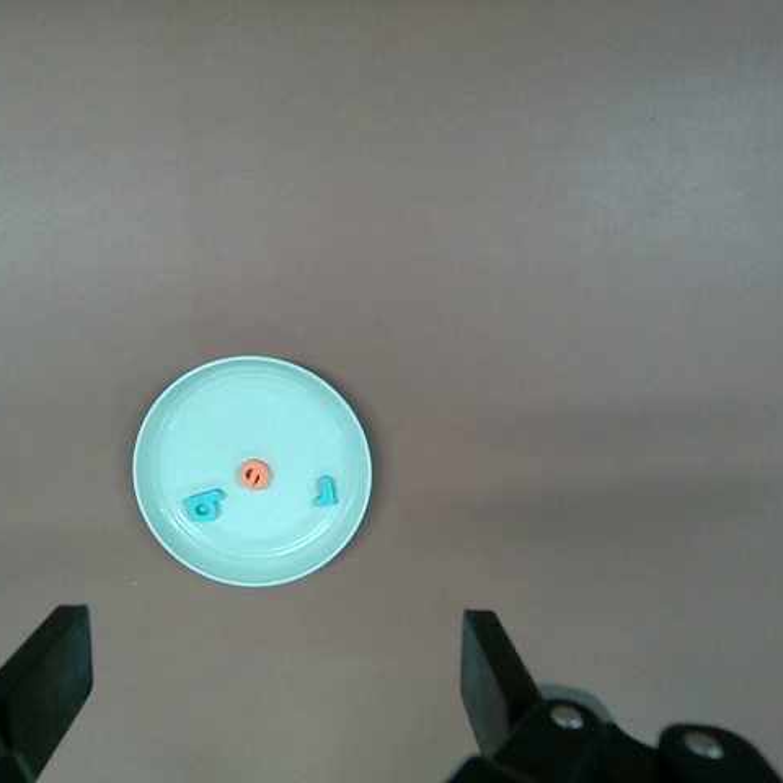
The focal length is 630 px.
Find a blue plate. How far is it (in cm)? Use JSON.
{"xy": [248, 522], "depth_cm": 55.1}
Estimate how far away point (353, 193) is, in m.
0.51
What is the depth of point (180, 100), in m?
0.50
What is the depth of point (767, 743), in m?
0.58
